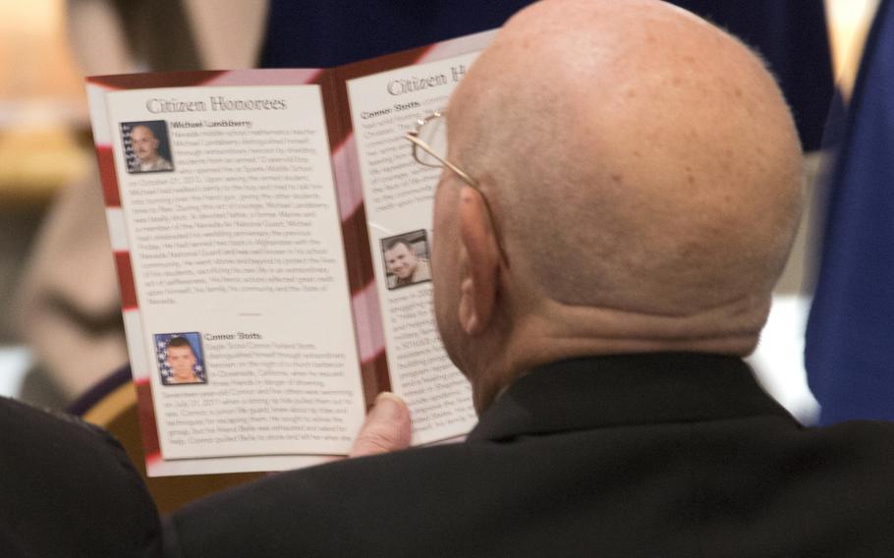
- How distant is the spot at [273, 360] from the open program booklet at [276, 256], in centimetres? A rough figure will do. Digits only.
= 5
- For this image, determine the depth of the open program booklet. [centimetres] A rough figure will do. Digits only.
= 96
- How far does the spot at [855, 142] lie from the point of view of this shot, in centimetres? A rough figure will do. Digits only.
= 106
